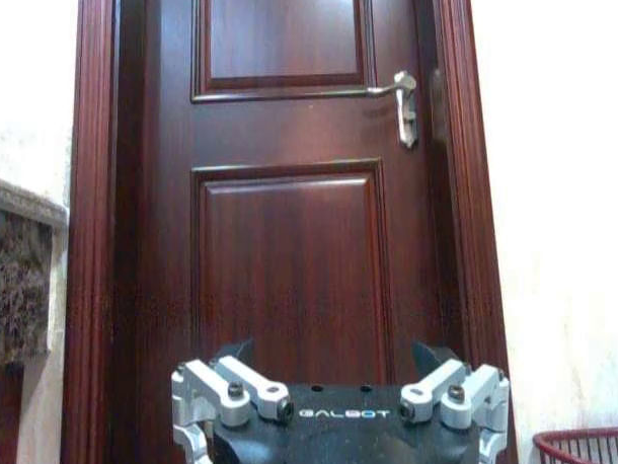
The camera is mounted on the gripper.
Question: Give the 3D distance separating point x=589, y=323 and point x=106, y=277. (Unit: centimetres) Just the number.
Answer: 92.5

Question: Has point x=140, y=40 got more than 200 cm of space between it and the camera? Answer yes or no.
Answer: No

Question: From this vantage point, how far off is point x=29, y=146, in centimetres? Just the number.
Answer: 62.2

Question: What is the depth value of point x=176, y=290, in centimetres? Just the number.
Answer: 70.4

